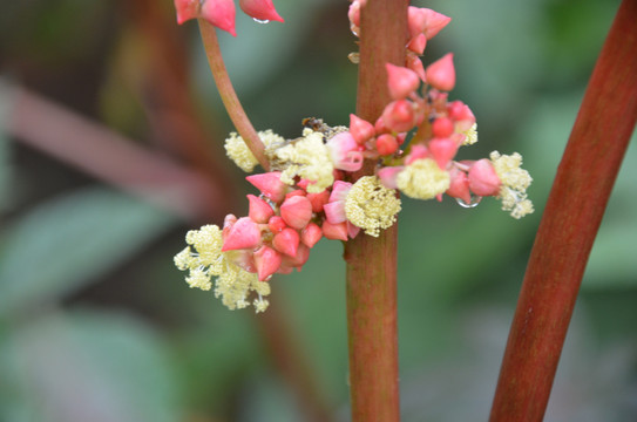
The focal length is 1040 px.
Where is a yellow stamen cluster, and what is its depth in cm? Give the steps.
Pixel: (219, 269)
Endpoints: (185, 240), (264, 310)
Apparent size = √((264 - 185)² + (310 - 240)²) = 106 px
Physical size ≈ 2.6 cm
Depth = focal length · physical size / apparent size = 1040 · 2.6 / 106 = 25.5 cm
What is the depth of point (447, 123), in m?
0.232
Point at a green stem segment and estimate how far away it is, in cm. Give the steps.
Pixel: (230, 94)
Endpoints: (198, 20), (266, 170)
Apparent size = √((266 - 198)² + (170 - 20)²) = 165 px
Physical size ≈ 4.0 cm
Depth = focal length · physical size / apparent size = 1040 · 4.0 / 165 = 25.2 cm
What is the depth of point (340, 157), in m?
0.241
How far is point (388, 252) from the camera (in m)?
0.250
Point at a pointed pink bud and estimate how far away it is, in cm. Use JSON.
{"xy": [269, 185], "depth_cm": 25.4}
